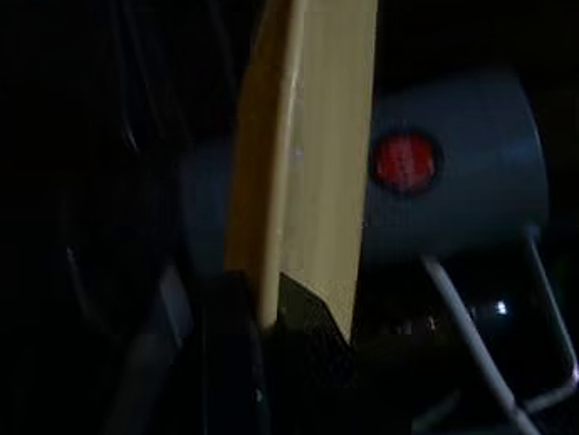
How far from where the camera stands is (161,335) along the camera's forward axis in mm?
410

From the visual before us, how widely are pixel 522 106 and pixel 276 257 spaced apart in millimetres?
427

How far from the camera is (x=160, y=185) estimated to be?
0.46m

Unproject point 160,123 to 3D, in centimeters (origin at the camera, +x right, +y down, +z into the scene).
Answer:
(-9.4, -6.9, 48.6)

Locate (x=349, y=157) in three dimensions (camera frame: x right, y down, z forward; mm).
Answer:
(20, -21, 240)

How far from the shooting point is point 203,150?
530 millimetres

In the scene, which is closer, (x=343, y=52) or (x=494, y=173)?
(x=343, y=52)

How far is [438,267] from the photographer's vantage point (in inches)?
20.01

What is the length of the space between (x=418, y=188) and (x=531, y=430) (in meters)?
0.17

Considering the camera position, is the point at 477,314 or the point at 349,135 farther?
the point at 477,314

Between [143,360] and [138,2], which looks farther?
[138,2]

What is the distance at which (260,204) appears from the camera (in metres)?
0.10

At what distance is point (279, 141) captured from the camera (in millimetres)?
99

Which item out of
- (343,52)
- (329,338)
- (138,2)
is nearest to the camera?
(329,338)

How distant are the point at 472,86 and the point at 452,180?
0.241ft

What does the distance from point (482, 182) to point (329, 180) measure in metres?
0.28

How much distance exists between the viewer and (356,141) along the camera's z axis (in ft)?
0.80

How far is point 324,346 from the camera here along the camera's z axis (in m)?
0.09

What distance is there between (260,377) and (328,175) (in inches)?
5.62

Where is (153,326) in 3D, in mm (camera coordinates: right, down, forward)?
(-81, 64, 398)

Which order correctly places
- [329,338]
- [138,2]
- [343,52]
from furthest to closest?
1. [138,2]
2. [343,52]
3. [329,338]

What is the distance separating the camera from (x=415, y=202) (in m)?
0.49
